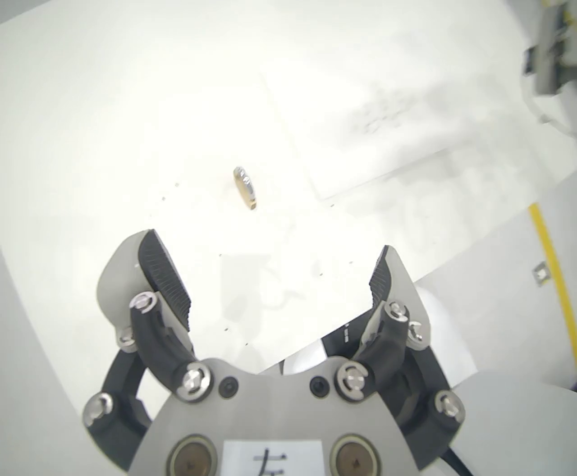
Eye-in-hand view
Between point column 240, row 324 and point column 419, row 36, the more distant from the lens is point column 419, row 36.
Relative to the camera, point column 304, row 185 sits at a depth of 11.3in.
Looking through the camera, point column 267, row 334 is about 10.8in away.
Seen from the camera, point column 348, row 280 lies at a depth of 11.5in.
